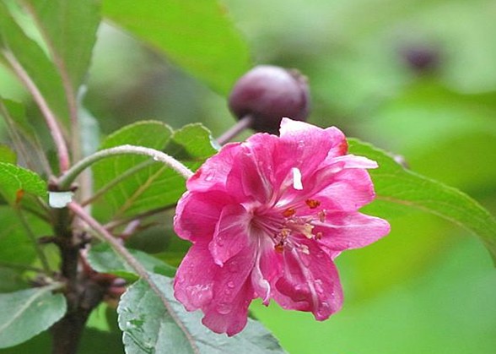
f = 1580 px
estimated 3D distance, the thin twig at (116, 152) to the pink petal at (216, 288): 3 cm
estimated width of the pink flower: 4 cm
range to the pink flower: 29 cm
